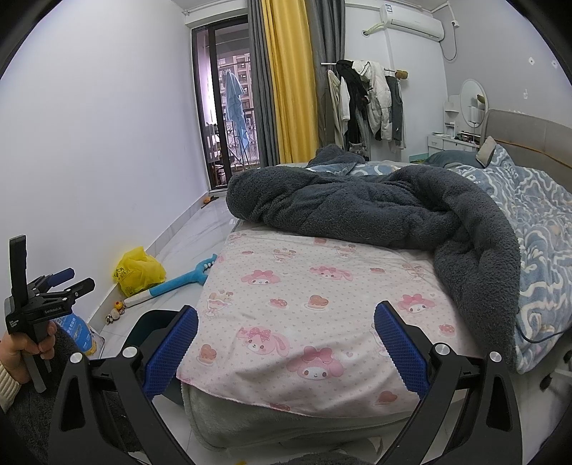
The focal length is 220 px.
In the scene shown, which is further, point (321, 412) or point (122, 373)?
point (321, 412)

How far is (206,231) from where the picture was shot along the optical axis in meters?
1.705

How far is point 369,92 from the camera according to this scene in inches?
64.47

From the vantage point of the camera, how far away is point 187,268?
4.192 feet

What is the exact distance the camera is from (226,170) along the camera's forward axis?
2528 mm

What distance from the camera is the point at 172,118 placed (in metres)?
1.626

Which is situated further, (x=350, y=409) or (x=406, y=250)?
(x=406, y=250)

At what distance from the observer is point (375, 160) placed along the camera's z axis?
7.363 feet

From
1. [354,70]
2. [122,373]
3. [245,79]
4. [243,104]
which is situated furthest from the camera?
[243,104]

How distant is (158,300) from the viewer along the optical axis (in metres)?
1.018

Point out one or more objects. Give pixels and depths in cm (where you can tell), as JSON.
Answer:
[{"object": "pink rabbit-print sheet", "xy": [304, 304], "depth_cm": 33.8}, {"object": "blue wave-pattern duvet", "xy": [536, 233]}, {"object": "grey fleece blanket", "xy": [375, 211], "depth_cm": 46.6}]

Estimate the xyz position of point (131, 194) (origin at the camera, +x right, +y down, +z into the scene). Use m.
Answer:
(-1.038, -0.317, 1.196)

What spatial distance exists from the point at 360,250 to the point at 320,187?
0.198 metres

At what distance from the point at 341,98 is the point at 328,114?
215mm

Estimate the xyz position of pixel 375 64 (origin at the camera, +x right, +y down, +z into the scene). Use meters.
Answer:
(0.911, -1.778, 1.537)

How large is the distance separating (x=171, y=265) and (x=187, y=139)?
142.8 cm

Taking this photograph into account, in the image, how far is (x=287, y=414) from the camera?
242 mm

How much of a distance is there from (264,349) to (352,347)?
119mm
